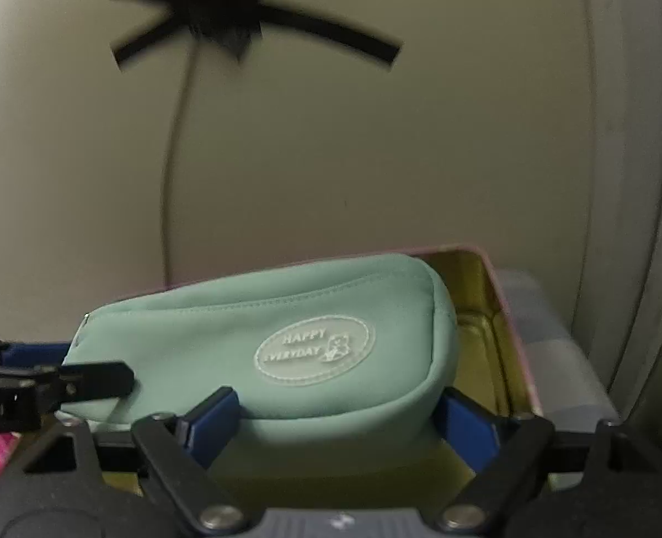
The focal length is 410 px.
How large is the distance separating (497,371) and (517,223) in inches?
5.52

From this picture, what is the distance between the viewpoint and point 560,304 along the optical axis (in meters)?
0.36

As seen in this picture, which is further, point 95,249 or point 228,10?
point 95,249

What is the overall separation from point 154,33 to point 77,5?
0.236 ft

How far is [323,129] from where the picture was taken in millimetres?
274

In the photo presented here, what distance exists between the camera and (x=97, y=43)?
8.99 inches

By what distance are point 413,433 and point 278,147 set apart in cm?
22.1

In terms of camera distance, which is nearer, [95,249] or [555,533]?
[555,533]

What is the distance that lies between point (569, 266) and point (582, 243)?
0.088 feet

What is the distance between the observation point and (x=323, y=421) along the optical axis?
11.9 cm

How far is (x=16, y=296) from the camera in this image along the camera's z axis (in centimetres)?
35.4

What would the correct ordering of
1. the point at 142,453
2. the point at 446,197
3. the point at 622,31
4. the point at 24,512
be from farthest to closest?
1. the point at 446,197
2. the point at 622,31
3. the point at 142,453
4. the point at 24,512

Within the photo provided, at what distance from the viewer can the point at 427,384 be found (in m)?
0.12

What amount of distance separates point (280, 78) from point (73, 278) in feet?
0.88

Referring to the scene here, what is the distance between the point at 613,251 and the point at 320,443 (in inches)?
11.81

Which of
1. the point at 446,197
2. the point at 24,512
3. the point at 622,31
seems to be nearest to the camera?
the point at 24,512

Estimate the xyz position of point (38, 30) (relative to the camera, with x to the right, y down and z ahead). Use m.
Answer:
(-0.221, -0.187, 0.214)

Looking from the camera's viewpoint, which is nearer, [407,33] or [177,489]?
[177,489]

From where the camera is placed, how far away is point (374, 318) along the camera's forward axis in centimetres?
14.6

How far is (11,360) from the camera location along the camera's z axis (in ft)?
0.62

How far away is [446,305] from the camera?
145 millimetres

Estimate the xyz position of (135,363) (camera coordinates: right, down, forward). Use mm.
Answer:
(-87, 41, 166)

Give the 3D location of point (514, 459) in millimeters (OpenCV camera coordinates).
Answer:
(37, 38, 70)
